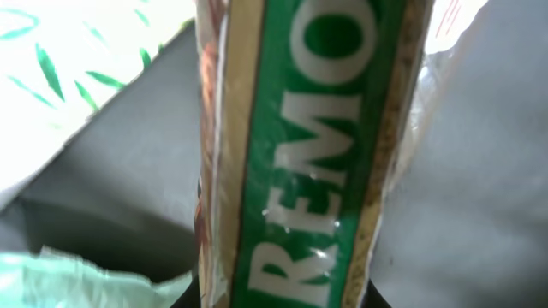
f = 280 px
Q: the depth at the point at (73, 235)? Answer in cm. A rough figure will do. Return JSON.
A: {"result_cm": 12}
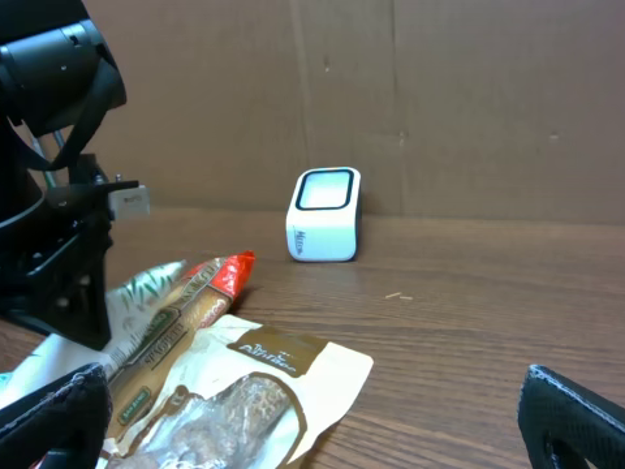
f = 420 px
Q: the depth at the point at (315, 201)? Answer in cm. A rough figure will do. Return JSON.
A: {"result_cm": 55}
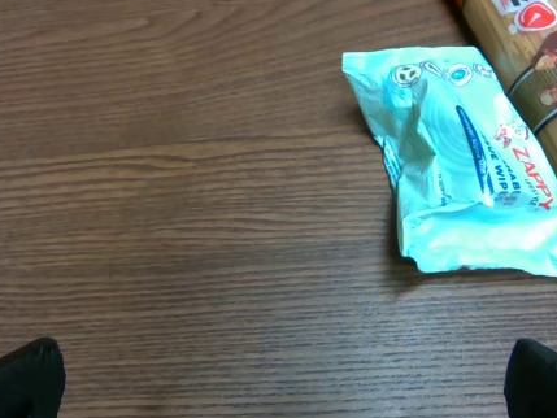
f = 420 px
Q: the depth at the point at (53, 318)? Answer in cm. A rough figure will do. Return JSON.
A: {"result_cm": 20}
